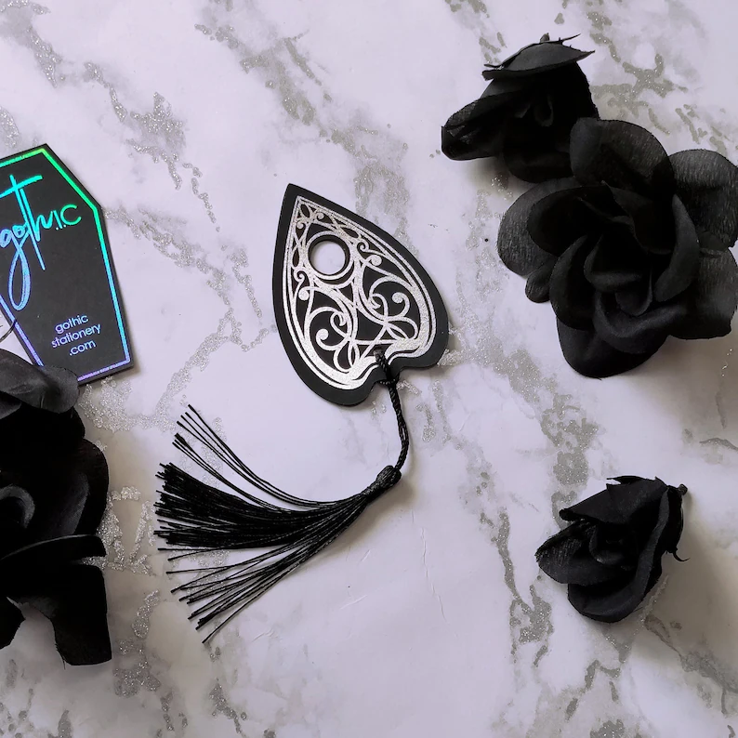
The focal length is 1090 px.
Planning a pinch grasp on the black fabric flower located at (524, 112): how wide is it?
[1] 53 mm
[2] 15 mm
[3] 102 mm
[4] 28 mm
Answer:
[1]
